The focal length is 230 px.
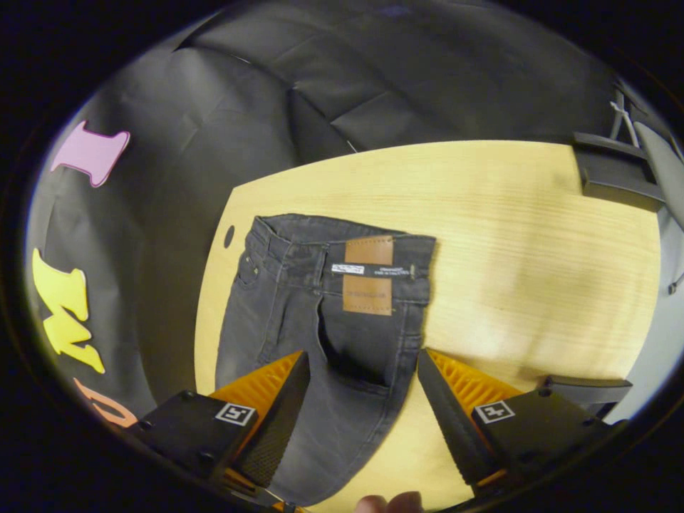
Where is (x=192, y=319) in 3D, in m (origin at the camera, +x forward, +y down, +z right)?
(0.516, 0.191, -0.419)

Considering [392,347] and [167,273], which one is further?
[167,273]

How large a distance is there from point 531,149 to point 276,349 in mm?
320

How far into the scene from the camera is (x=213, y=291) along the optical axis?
0.442 meters

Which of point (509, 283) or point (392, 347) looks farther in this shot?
point (392, 347)

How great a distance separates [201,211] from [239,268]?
286 mm

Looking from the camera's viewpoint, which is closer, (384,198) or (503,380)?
(503,380)

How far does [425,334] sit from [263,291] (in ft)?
0.643

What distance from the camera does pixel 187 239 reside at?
0.477m

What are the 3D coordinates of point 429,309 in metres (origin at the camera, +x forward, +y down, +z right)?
(0.144, 0.041, 0.059)

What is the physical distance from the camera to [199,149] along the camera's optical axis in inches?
17.13

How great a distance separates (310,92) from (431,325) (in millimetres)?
765

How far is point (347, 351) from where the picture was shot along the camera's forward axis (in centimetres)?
16.6

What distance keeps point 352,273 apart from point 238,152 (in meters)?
0.549

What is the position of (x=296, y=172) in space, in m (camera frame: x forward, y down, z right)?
(0.308, -0.138, -0.069)

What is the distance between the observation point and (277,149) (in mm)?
565

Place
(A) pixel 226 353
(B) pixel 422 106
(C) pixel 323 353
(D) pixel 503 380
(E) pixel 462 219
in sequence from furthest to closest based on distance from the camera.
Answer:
(B) pixel 422 106 > (A) pixel 226 353 > (C) pixel 323 353 > (E) pixel 462 219 > (D) pixel 503 380

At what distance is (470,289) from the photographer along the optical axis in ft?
0.421

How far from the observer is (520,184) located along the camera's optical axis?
0.116 meters

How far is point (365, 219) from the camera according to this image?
200 mm

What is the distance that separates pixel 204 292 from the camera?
1.618ft

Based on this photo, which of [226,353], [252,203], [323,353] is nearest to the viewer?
[323,353]

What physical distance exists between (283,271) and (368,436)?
0.201 m
